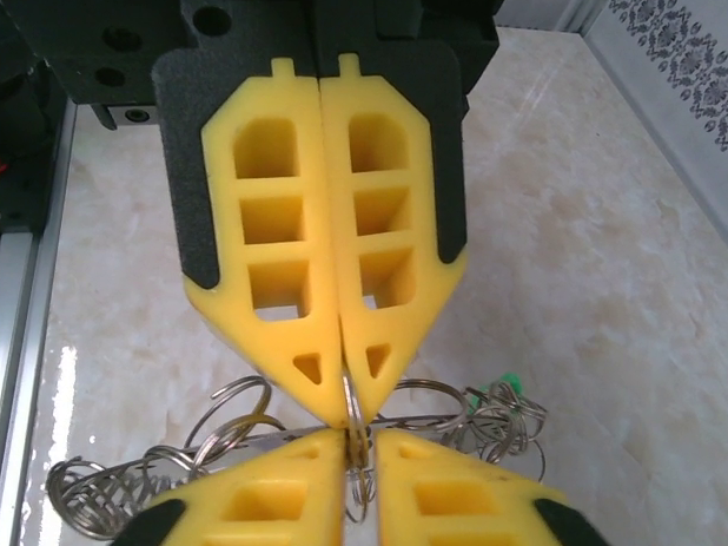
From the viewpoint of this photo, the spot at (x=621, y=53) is 0.72m away.
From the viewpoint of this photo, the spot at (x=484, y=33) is 0.12m away.
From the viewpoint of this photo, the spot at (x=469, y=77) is 0.13m away.
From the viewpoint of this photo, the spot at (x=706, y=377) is 0.44m away.
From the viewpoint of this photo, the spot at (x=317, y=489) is 0.07m away.
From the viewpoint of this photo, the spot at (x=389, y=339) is 0.09m away.
